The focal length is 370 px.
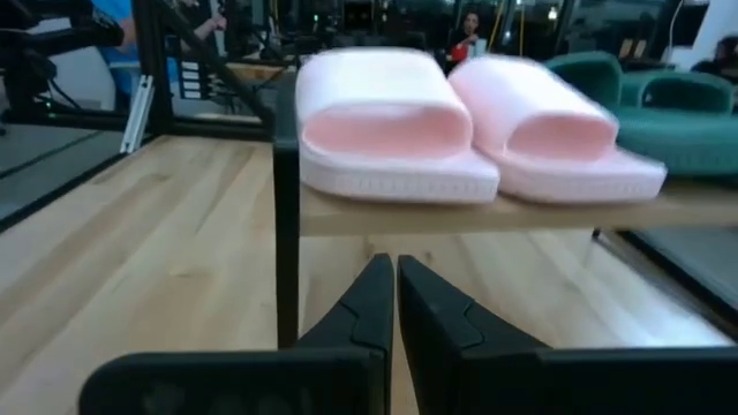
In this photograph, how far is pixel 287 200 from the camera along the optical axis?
0.547 ft

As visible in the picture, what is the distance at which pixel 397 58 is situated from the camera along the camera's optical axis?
23.1 centimetres

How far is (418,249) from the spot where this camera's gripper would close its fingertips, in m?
0.34

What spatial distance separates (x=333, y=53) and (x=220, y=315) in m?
0.23

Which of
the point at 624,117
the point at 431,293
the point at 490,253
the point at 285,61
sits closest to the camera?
the point at 431,293

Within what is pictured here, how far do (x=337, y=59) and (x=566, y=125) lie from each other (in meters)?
0.14

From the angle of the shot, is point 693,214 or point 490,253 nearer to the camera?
point 693,214

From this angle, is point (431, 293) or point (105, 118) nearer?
point (431, 293)

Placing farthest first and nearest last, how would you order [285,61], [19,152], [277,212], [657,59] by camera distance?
1. [657,59]
2. [285,61]
3. [19,152]
4. [277,212]

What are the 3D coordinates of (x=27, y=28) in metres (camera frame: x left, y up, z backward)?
(0.574, 0.299, -0.633)

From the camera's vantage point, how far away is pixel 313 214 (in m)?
0.17

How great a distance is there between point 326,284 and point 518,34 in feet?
15.99

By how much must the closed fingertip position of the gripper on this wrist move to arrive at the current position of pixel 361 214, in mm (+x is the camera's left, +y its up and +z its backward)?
(13, 14, -66)

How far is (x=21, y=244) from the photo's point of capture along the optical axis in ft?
1.24

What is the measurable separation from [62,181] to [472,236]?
56.2 cm

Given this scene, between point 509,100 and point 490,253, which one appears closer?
point 509,100

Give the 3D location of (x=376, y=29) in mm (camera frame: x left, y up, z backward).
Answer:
(-15, 262, -560)

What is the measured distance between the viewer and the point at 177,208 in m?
0.48

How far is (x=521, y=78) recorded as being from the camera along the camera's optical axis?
8.94 inches

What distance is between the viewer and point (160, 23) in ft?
2.14

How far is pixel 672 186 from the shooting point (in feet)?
0.78

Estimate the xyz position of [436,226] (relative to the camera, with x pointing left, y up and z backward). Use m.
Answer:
(-0.034, -0.010, -0.180)

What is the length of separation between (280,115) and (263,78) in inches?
64.45

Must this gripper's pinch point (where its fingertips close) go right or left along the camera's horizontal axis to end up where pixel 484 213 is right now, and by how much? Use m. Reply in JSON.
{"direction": "right", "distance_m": 0.048}

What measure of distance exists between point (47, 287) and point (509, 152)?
0.39 m

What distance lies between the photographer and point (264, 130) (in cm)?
74.8

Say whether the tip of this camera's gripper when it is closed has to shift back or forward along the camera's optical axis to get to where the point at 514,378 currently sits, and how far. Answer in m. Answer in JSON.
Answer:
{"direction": "back", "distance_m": 0.067}
